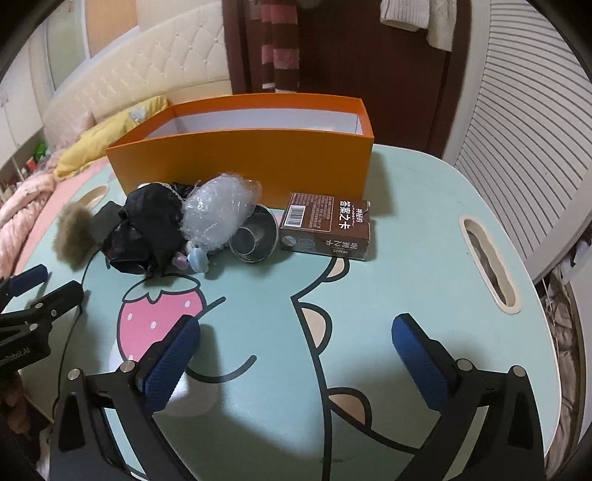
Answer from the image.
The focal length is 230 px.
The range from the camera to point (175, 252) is 12.7 cm.
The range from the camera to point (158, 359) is 6.5 cm.
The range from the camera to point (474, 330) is 10.5 cm.
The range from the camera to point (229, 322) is 11.5 cm.
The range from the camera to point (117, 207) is 13.9 cm.
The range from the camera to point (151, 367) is 6.0 cm.
